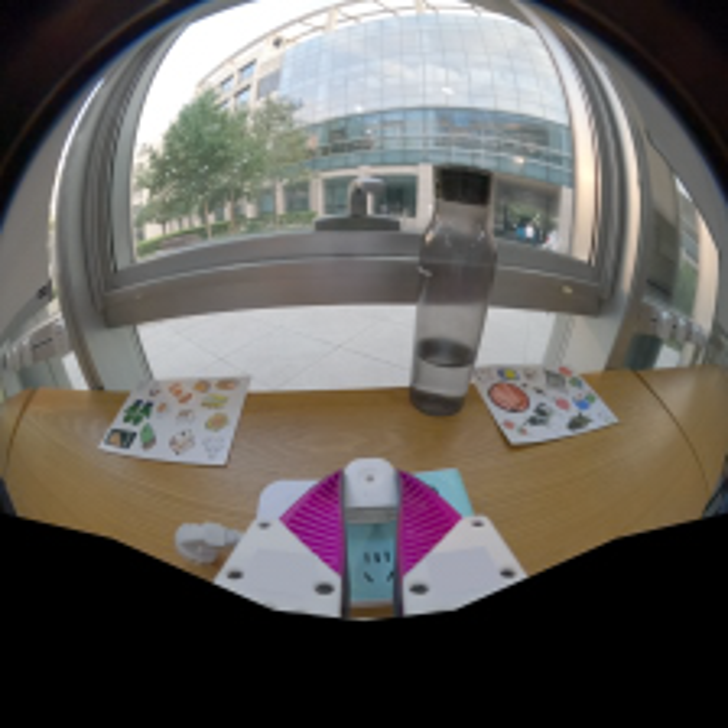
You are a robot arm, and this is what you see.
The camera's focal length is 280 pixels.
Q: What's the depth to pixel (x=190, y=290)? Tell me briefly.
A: 33.4 centimeters from the camera.
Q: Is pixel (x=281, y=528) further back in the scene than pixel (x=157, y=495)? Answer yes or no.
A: No
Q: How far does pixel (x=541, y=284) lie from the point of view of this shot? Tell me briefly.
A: I'd say 35.0 centimeters.
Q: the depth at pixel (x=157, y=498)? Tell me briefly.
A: Looks like 19.2 centimeters.
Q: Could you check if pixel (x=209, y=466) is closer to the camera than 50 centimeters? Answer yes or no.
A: Yes
